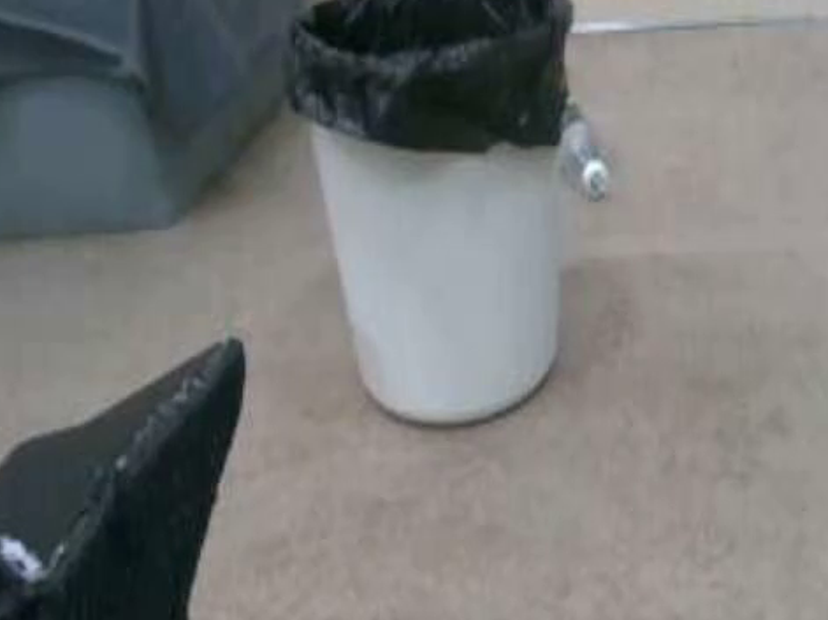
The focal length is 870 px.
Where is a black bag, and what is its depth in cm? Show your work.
Position in the image: (445, 62)
Edges: (290, 55), (563, 55)
Span in pixels = 563 - 290 = 273 px
True span ≈ 21.4 cm
Distance = focal length · true span / span in pixels = 870 · 21.4 / 273 = 68.2 cm
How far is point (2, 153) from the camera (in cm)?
113.2
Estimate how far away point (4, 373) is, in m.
0.91
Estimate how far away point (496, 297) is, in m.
0.73
